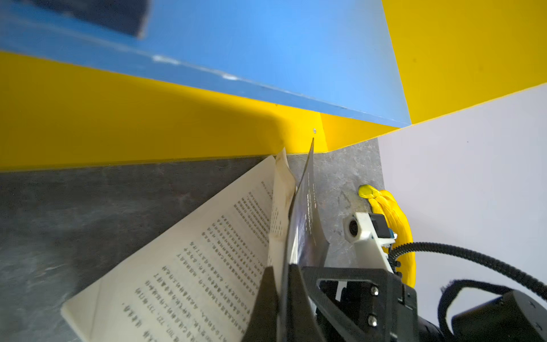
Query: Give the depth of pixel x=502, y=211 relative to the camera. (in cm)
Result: 42.6
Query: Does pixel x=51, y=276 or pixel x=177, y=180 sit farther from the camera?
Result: pixel x=177, y=180
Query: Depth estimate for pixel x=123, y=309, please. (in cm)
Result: 14.2
